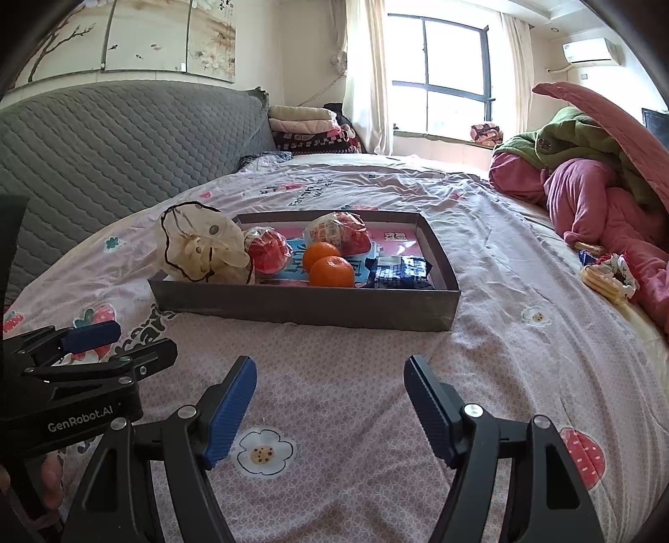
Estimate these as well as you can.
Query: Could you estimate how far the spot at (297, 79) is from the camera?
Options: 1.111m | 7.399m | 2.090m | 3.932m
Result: 2.090m
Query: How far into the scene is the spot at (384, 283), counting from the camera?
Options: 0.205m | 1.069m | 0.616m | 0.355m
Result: 0.205m
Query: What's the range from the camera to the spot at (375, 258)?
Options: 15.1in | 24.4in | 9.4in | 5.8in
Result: 9.4in
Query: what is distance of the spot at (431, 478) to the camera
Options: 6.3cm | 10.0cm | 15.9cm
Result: 10.0cm
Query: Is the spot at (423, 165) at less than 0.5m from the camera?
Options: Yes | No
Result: No
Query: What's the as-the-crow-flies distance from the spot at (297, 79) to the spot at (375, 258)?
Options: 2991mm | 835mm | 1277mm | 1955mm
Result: 2991mm
